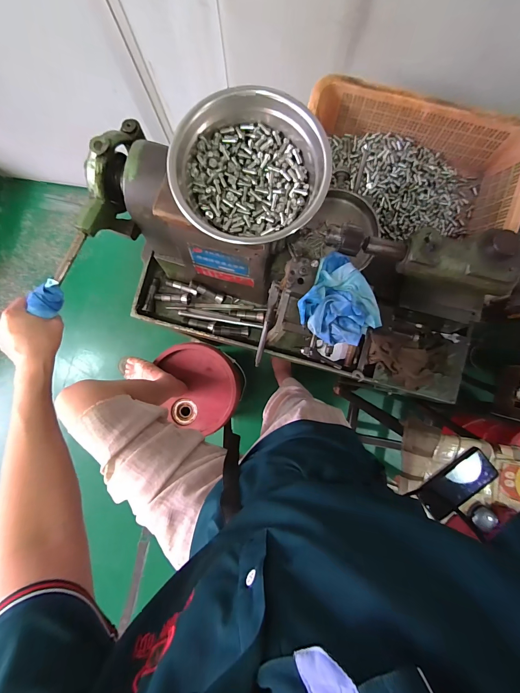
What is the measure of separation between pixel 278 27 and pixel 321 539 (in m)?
0.84

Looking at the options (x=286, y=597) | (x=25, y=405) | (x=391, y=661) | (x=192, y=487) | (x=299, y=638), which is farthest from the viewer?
(x=192, y=487)

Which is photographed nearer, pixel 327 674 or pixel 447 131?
pixel 327 674

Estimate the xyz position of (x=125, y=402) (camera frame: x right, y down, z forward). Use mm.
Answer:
(-246, 101, 541)

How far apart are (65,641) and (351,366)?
1.810ft

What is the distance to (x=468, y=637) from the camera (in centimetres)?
15.1

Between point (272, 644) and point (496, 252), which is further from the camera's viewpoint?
point (496, 252)

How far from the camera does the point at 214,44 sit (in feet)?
2.08

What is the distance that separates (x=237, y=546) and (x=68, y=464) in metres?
0.22

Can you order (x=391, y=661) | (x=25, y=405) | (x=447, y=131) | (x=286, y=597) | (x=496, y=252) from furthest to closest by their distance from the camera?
(x=447, y=131) > (x=496, y=252) > (x=25, y=405) > (x=286, y=597) > (x=391, y=661)

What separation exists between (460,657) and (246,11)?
89.6 centimetres

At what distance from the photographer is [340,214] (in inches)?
19.38

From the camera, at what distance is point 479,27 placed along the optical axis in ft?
1.75

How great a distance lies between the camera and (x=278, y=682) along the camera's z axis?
0.15 meters

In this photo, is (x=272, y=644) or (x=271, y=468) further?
(x=271, y=468)

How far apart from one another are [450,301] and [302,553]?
43.7 cm

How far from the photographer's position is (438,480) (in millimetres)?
625

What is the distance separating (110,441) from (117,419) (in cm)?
3.8

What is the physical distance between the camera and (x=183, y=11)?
0.59 m

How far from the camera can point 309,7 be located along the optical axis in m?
0.53

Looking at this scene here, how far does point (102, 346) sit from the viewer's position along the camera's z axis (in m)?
1.47

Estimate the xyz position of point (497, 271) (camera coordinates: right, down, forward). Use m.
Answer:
(0.316, -0.101, 0.395)

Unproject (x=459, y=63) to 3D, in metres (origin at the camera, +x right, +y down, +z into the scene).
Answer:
(0.391, -0.555, 0.580)
